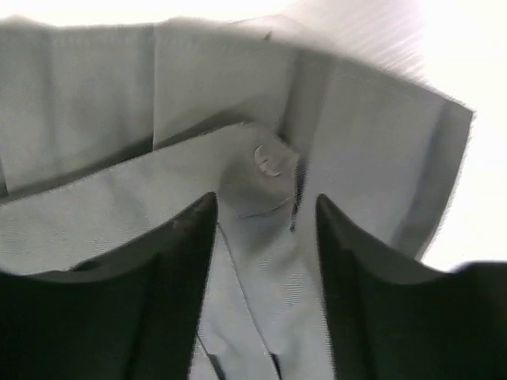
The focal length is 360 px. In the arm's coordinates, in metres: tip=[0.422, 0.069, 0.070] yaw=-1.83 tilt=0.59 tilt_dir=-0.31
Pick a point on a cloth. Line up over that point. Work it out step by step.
Cloth: pixel (87, 104)
Spot straight below the gripper: (266, 166)
Offset right in the image ≈ -0.095 m
Offset up in the image ≈ 0.034 m
Image right, in the arm's axes = (cos(yaw), sin(yaw)) = (cos(-1.83), sin(-1.83)) = (-0.256, -0.967)
Image up, in the arm's axes = (-sin(yaw), cos(yaw)) = (0.967, -0.256)
Move = offset right × image right + offset up × image up = -0.095 × (-0.256, -0.967) + 0.034 × (0.967, -0.256) = (0.057, 0.083) m
Target = tip + move = (0.422, 0.069) + (0.057, 0.083) = (0.479, 0.152) m
Length of the move = √(0.057² + 0.083²) = 0.101 m
Lined up to begin with (within 0.02 m)? 0.101 ≥ 0.02, so no
